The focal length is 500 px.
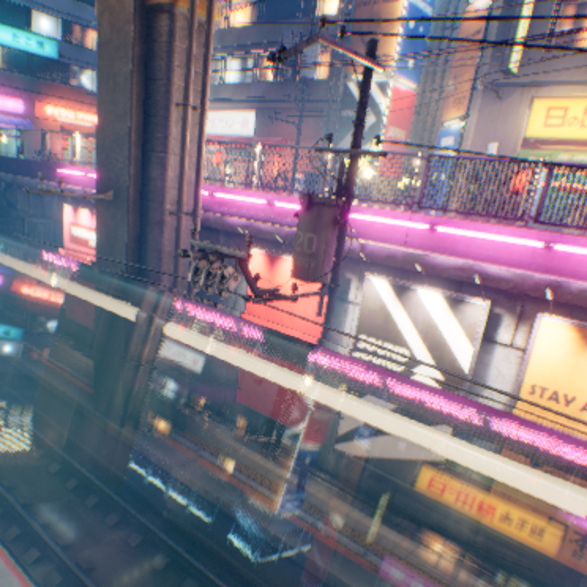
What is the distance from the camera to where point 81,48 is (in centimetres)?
4271

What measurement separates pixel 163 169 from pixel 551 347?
9555 mm

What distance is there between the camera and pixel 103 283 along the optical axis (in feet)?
10.5

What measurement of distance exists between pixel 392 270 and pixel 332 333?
226 centimetres

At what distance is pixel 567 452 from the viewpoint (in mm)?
1585

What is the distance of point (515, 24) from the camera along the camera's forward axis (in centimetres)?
1937

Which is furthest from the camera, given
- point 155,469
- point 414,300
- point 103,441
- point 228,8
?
point 228,8

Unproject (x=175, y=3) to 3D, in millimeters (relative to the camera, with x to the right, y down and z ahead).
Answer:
(-2683, -6392, 12176)

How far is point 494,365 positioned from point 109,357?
1028 centimetres

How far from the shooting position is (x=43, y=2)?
39826mm

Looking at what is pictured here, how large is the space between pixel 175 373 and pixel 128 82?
7583 mm

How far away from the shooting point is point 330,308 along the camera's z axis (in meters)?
11.0

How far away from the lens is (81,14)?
42.2 metres

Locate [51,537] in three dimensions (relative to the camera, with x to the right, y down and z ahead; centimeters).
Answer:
(-553, 557, 1062)

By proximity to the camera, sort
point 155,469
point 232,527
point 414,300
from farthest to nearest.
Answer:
point 155,469 → point 232,527 → point 414,300

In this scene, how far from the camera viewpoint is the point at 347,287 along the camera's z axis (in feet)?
40.5

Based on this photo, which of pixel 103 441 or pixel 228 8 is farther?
pixel 228 8

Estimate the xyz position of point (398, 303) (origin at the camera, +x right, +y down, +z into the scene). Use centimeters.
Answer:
(219, 28, 1083)

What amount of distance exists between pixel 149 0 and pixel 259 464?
38.3 ft

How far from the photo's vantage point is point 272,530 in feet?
35.1

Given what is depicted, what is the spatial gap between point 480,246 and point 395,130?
60.1 feet

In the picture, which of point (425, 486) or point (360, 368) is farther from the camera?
point (425, 486)

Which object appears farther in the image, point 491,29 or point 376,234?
point 491,29
